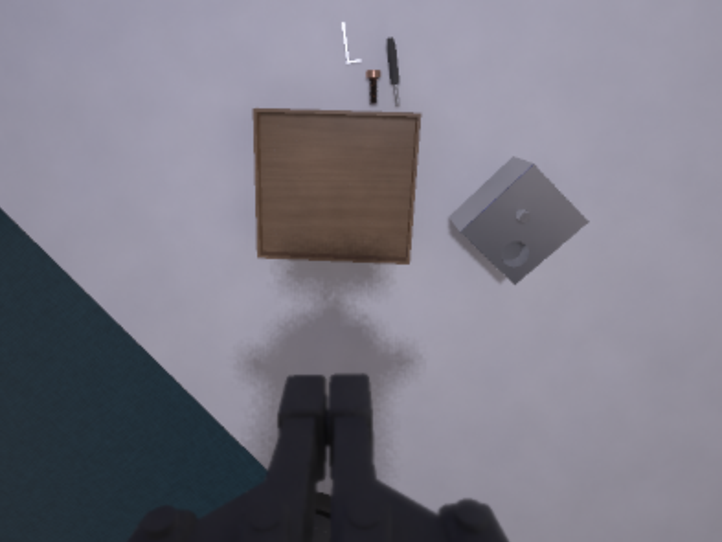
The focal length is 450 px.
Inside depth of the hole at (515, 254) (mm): 16
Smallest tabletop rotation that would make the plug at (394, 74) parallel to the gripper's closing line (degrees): 83
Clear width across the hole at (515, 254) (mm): 22
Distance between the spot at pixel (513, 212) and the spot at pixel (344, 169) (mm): 147
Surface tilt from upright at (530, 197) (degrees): 90
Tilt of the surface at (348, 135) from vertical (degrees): 90
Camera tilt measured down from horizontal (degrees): 69
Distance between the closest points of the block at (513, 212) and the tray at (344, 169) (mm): 34
